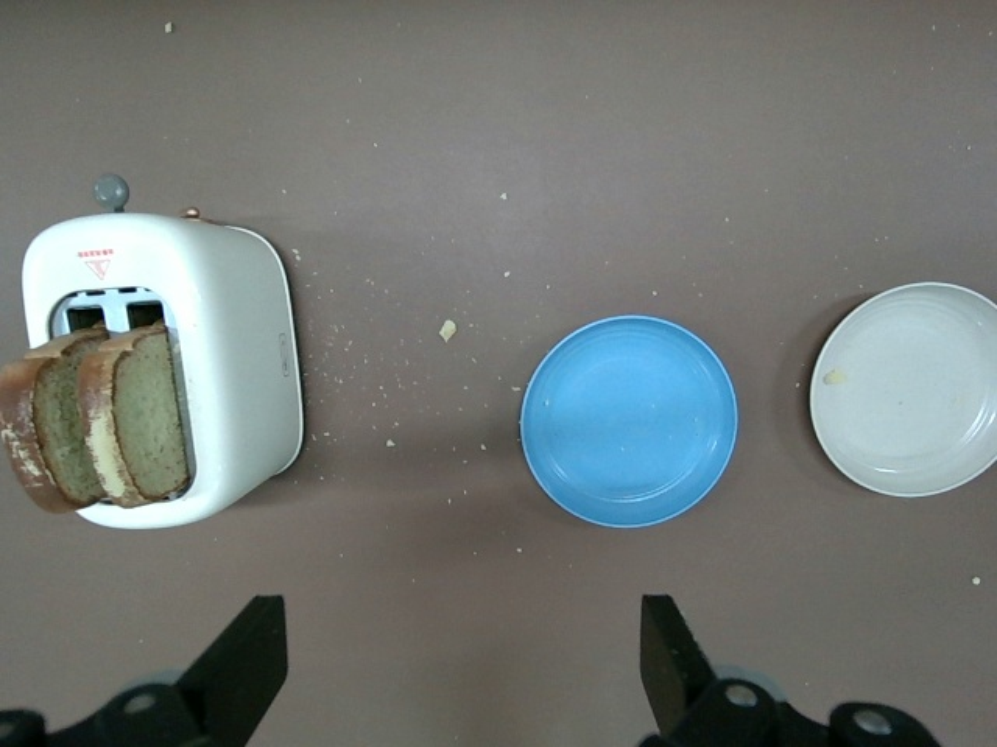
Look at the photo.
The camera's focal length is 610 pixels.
Relative to the fingertips, the closer of the bread slice at (39, 416) and the blue plate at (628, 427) is the bread slice.
In the gripper's frame, the toaster sits relative to its pointing line, up or down, at 11.6 centimeters up.
Measured against the claw, the toaster lies left.
